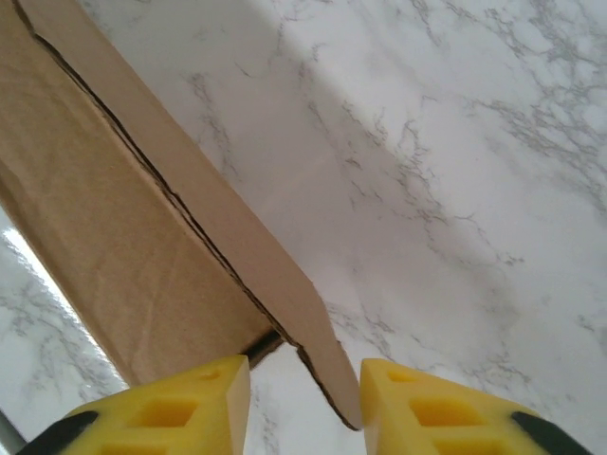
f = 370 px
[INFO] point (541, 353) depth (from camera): 292 mm
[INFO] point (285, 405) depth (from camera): 272 mm
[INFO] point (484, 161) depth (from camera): 312 mm
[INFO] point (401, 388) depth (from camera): 72 mm
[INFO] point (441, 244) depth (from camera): 299 mm
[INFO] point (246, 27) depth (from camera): 314 mm
